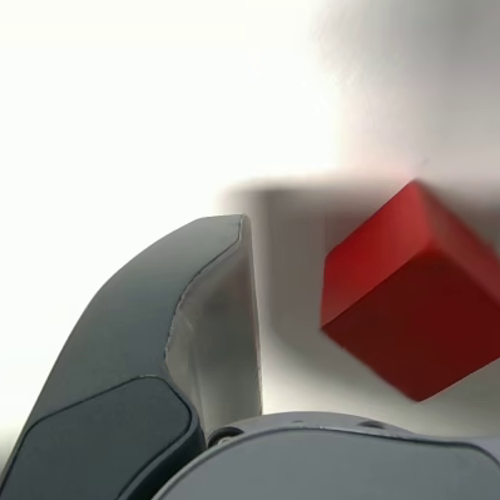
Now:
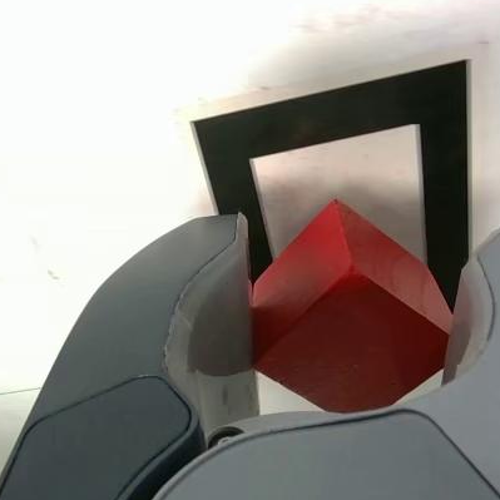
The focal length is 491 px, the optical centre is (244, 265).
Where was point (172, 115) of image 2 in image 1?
hidden
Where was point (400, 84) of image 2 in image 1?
hidden
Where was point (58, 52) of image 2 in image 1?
[4, 401]
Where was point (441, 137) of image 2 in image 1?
hidden
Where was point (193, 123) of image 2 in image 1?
hidden
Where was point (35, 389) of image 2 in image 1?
out of view
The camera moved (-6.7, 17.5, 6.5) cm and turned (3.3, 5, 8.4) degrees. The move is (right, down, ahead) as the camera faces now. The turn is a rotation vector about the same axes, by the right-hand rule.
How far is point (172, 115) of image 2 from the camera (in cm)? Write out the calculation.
Match in image 1: hidden, so can't triangulate
Estimated depth ≈ 17.6 cm
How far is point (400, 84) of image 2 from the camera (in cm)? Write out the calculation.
Match in image 1: hidden, so can't triangulate
Estimated depth ≈ 16.9 cm
